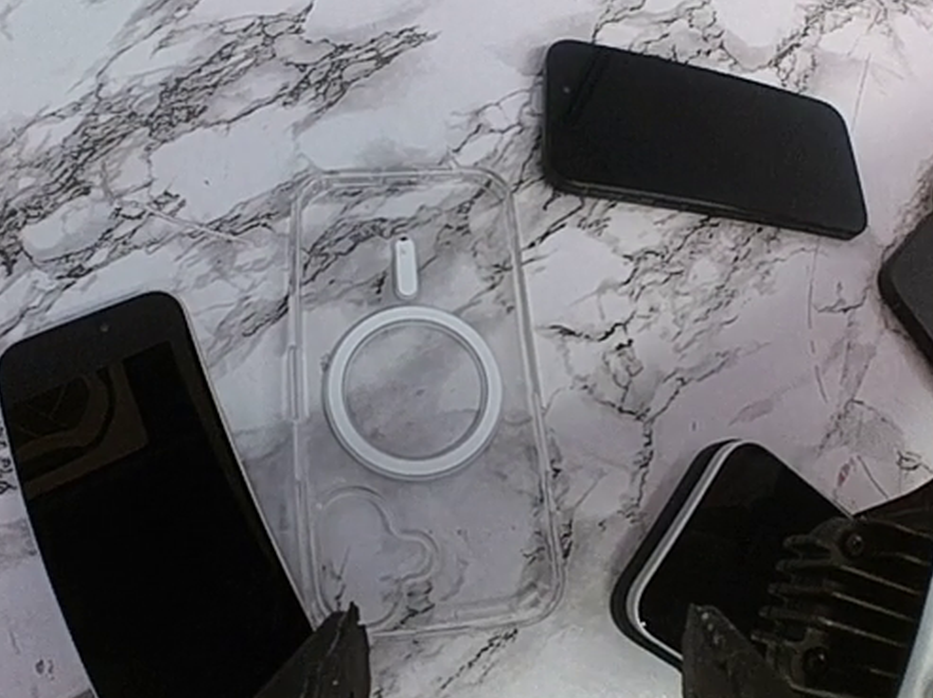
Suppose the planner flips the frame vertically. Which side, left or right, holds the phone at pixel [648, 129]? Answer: right
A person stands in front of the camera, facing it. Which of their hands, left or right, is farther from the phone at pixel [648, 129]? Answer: right
